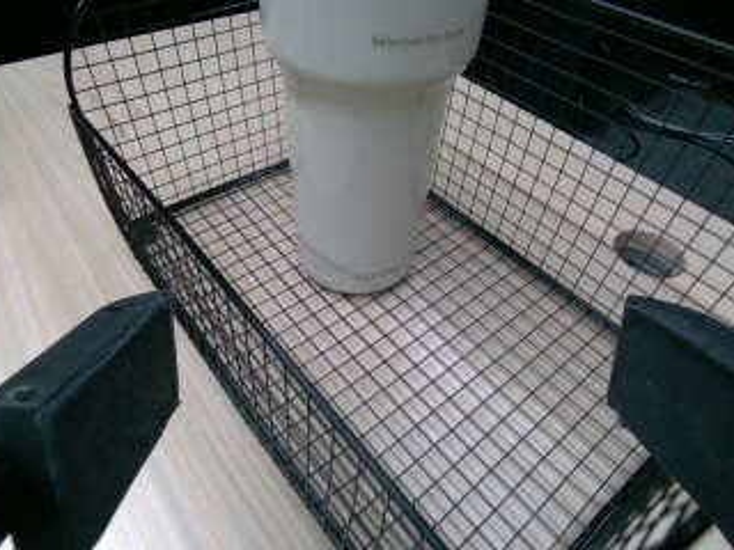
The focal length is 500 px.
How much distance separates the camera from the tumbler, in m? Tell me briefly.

The tumbler sits about 0.229 meters away.

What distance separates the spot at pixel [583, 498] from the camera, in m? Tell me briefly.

The camera is 0.242 meters from the spot at pixel [583, 498].

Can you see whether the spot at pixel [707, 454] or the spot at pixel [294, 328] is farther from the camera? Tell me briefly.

That would be the spot at pixel [294, 328].

